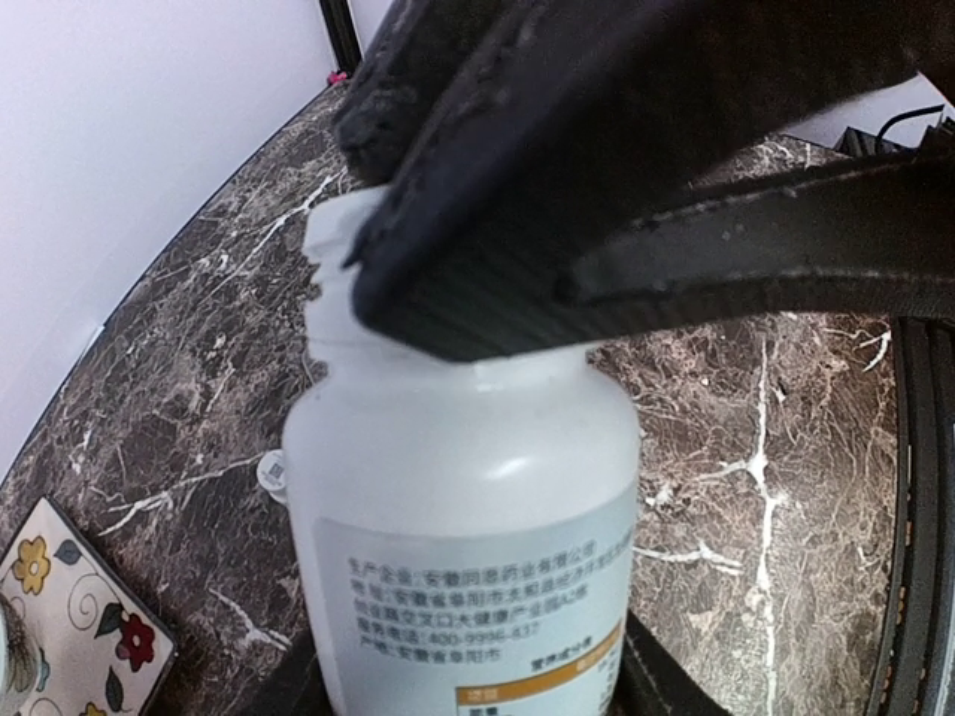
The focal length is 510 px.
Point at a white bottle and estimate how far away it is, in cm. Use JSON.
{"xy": [463, 495], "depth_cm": 4.9}
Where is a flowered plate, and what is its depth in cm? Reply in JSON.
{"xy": [108, 649], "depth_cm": 25.5}
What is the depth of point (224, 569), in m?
0.29
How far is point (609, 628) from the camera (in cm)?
5.7
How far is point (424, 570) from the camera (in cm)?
4.8
